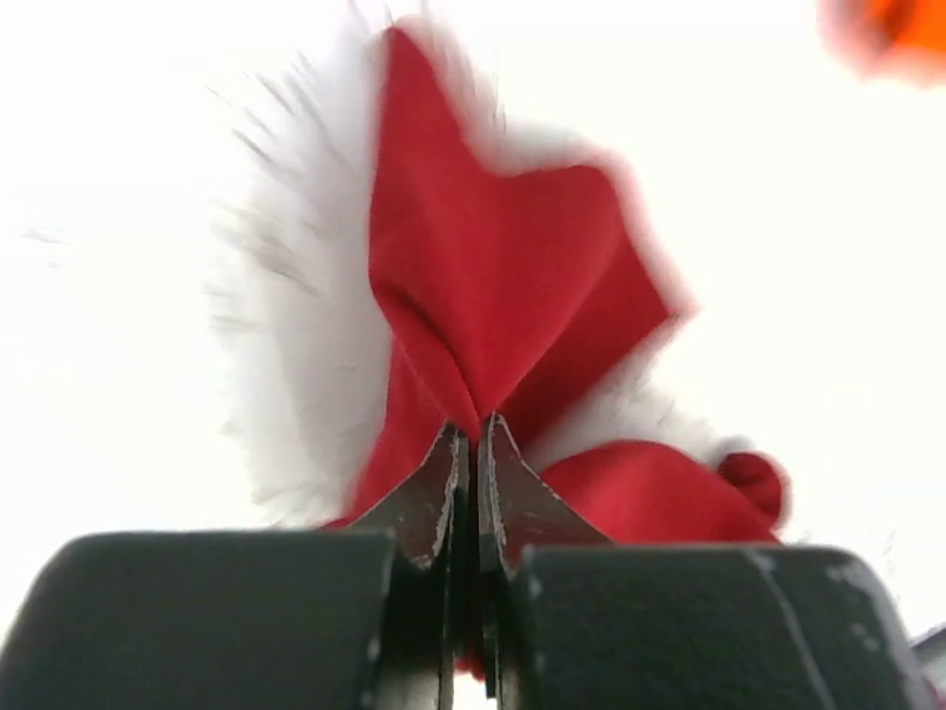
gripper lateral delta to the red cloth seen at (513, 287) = Right by 0.015 meters.
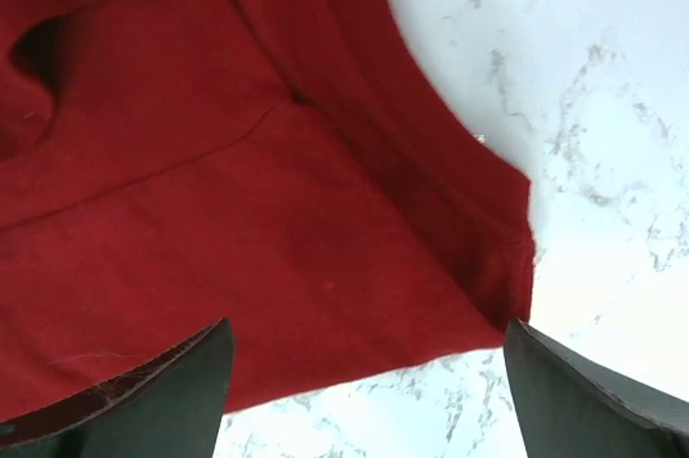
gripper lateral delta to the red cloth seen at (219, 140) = Left by 0.052 meters.
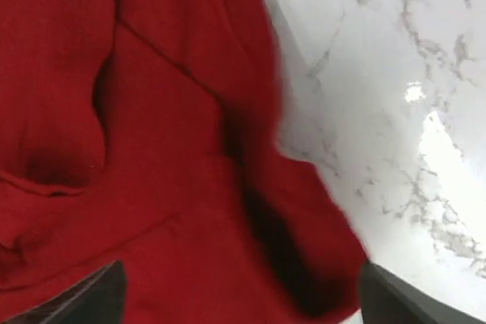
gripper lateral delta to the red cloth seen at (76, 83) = Left by 0.093 meters.
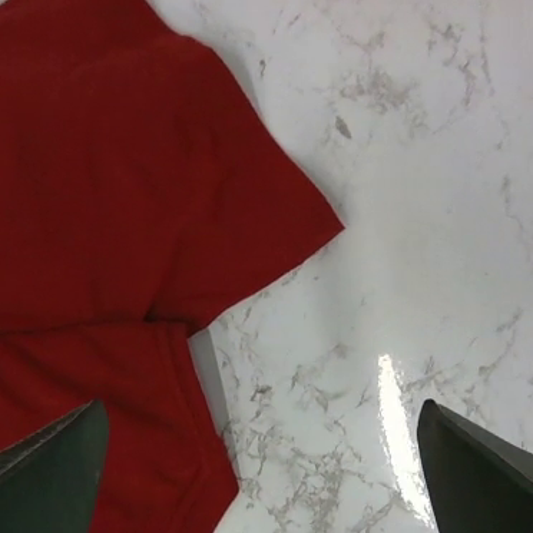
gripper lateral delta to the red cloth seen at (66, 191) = Left by 0.103 meters.
